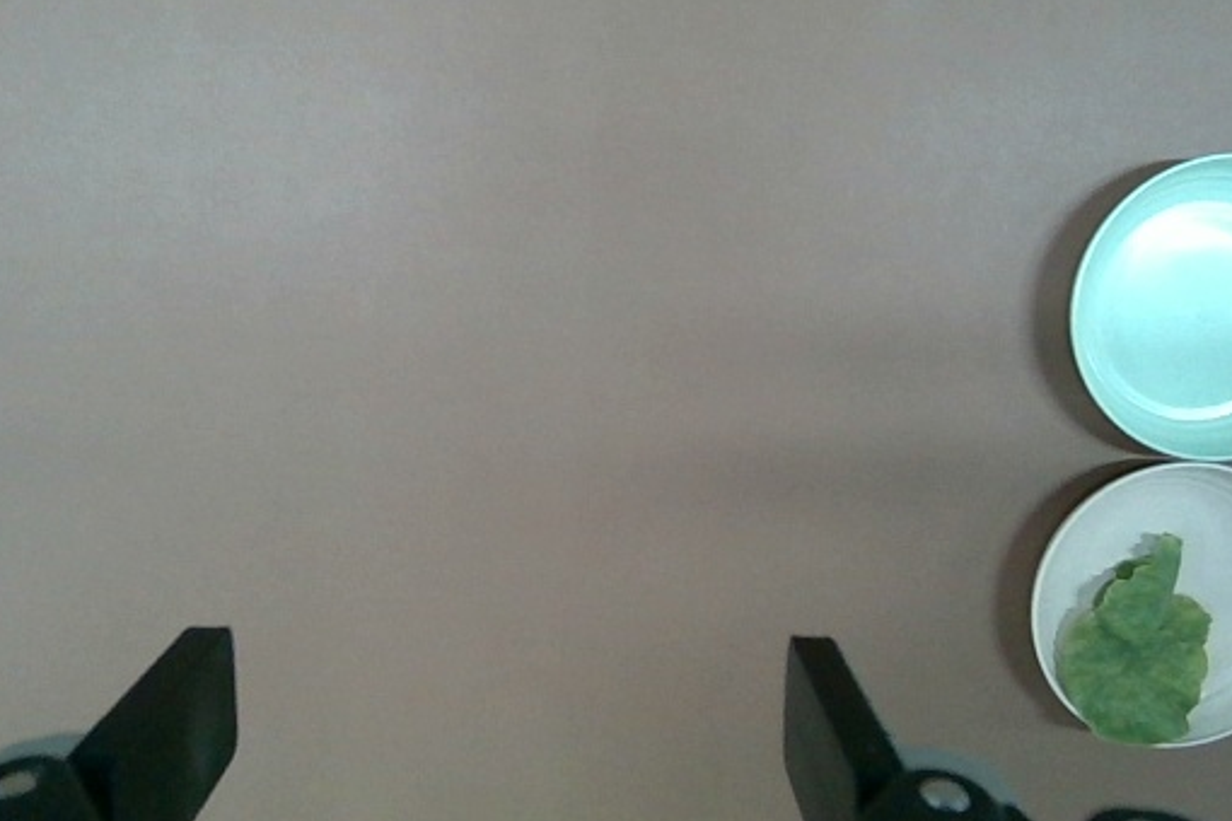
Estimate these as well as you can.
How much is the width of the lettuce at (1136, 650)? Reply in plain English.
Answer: My estimate is 9.5 cm.
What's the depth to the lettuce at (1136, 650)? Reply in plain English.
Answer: The camera is 62.4 cm from the lettuce at (1136, 650).
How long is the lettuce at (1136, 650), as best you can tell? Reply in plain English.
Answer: I'd guess 13.7 cm.
